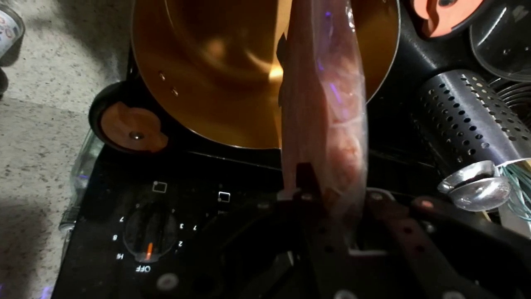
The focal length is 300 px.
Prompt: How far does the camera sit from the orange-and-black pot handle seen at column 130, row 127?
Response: 0.274 metres or so.

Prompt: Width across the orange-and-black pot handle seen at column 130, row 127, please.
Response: Maybe 0.054 metres.

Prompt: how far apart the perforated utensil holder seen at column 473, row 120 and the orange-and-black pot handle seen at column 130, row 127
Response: Looks like 0.408 metres.

